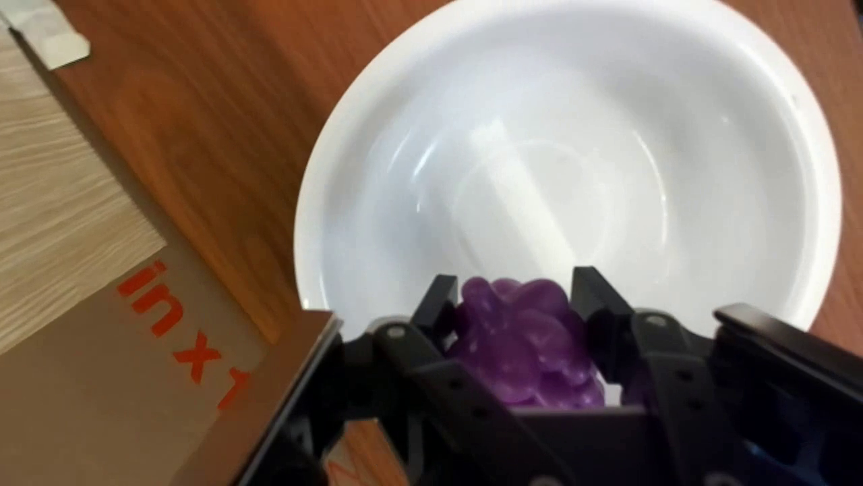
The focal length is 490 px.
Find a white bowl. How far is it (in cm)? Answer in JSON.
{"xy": [561, 133], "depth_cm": 24.6}
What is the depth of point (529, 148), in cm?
25.1
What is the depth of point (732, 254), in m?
0.223
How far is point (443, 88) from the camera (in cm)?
21.4
